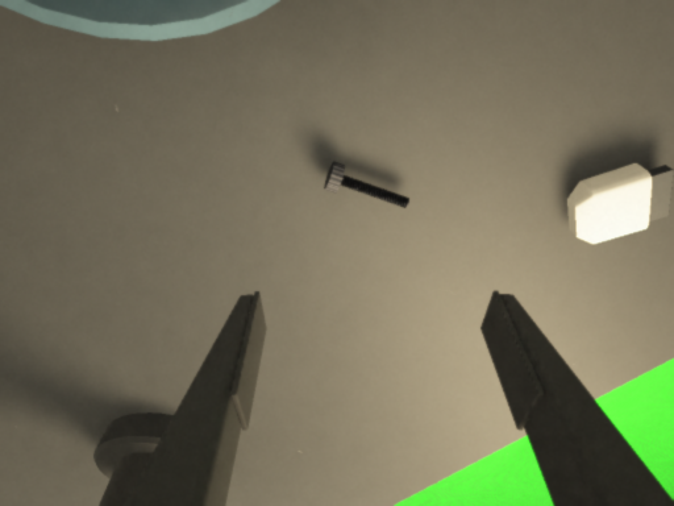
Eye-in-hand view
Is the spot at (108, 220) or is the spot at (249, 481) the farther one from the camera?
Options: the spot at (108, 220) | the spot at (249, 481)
the spot at (249, 481)
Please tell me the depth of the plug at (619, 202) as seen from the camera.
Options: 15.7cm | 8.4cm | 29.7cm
15.7cm
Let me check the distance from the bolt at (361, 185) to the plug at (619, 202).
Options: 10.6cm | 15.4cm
10.6cm
